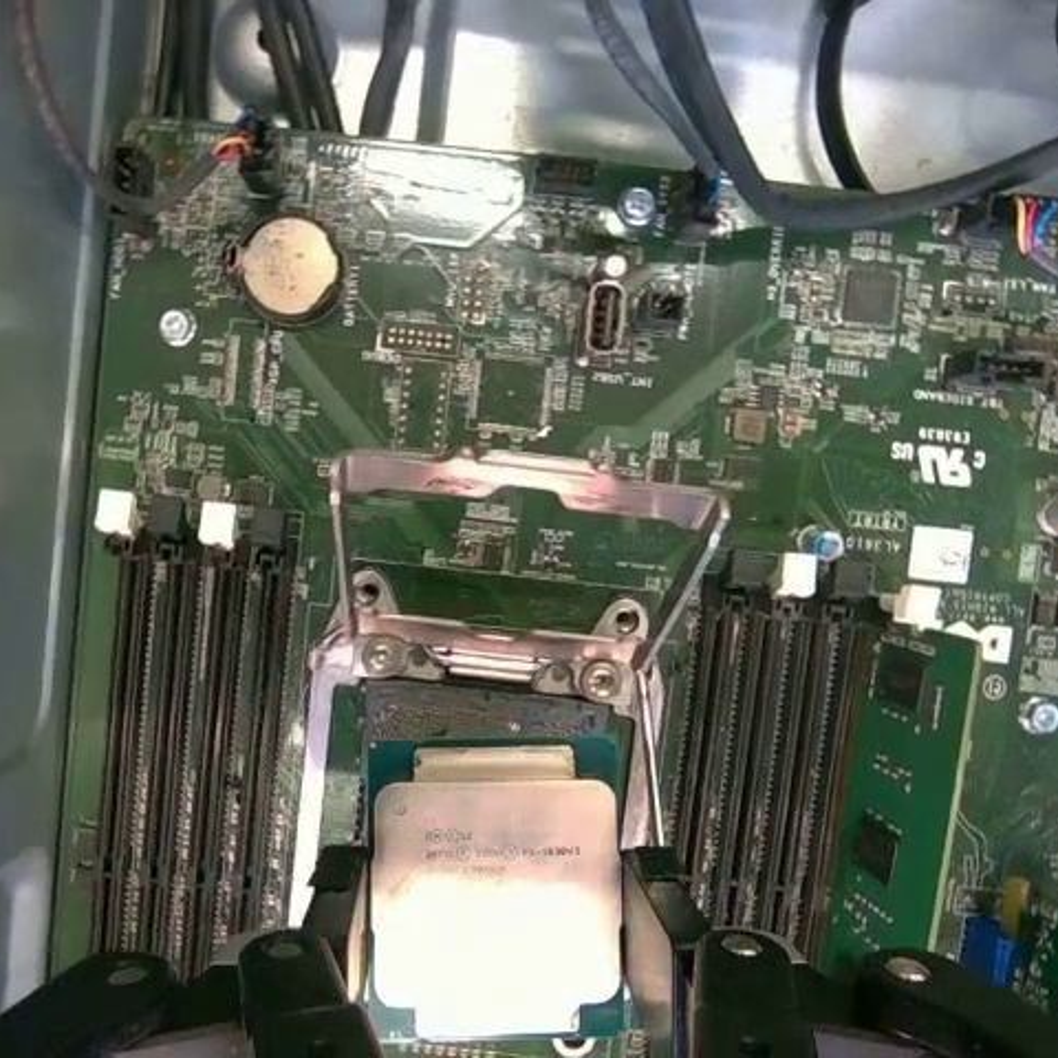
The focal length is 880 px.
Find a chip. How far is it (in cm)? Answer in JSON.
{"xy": [869, 287], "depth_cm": 18.5}
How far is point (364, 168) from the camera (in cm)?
18.5
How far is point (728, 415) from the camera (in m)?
0.187
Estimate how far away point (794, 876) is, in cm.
18.8
